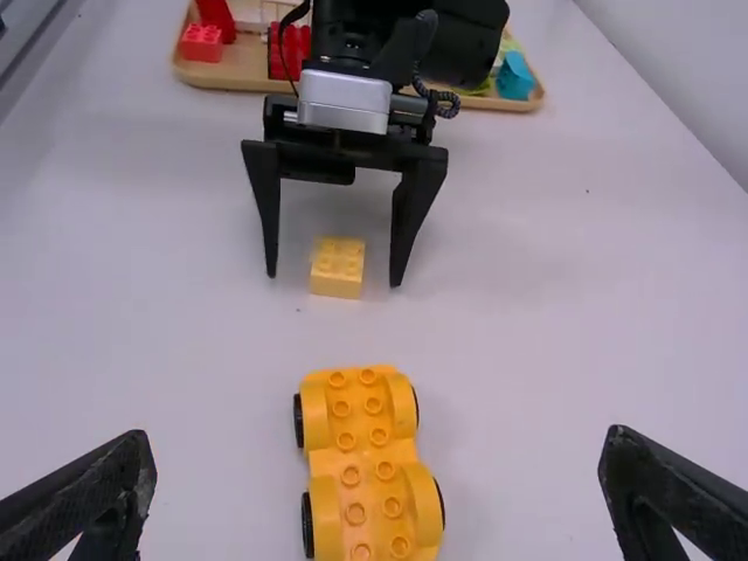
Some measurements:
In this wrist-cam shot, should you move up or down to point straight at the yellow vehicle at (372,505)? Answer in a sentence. To point straight at the yellow vehicle at (372,505), the robot's hand shifts in its camera picture down.
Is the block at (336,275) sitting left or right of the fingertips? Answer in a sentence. The side of the gripper that the block at (336,275) is on is the left.
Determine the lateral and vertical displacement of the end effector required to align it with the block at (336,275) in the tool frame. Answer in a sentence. The alignment correction needed for the block at (336,275) in the end effector's frame is 26 mm to the left and 47 mm down.
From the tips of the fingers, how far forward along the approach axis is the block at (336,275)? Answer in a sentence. The approach-axis offset between the TCP and the block at (336,275) is 193 mm.
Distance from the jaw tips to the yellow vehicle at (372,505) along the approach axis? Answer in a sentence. In the pointing direction, the distance still to close between the jaws and the yellow vehicle at (372,505) is 70 mm.
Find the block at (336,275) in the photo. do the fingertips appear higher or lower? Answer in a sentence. In the photo, the fingertips appear lower than the block at (336,275).
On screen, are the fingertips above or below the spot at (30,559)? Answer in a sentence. In the picture, the fingertips are above the spot at (30,559).
